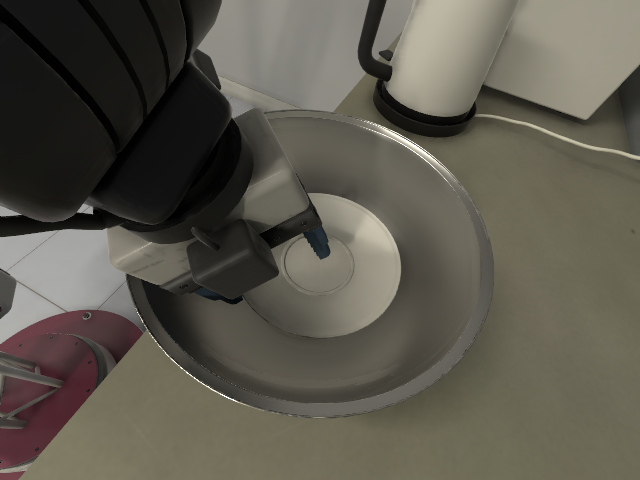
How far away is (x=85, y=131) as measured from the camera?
67 mm

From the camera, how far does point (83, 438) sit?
0.23 metres

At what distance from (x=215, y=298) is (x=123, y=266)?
86mm

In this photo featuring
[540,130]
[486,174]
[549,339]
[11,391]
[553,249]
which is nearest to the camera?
[549,339]

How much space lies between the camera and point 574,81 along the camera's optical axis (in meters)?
0.52

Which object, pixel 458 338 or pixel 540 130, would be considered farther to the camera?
pixel 540 130

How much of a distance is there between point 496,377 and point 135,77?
0.36 meters

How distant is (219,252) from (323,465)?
0.686ft

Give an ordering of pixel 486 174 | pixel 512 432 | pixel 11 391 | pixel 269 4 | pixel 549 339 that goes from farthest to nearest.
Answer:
pixel 269 4 → pixel 11 391 → pixel 486 174 → pixel 549 339 → pixel 512 432

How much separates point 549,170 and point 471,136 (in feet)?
0.43

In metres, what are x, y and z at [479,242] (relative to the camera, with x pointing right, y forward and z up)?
(0.122, 0.228, -0.002)

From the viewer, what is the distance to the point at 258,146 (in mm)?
143

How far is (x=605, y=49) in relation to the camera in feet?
1.57

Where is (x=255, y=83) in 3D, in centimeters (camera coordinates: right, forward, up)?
(-38.4, 178.3, 93.2)

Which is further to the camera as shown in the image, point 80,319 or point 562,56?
point 80,319

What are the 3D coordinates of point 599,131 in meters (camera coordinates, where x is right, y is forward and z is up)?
(0.529, 0.567, 0.205)

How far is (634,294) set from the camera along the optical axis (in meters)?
0.37

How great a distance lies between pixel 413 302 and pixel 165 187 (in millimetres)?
232

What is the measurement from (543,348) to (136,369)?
0.40 m

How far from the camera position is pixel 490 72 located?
568 mm

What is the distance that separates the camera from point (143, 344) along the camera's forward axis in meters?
0.27

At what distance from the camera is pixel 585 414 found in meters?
0.28

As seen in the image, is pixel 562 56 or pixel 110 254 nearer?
pixel 110 254
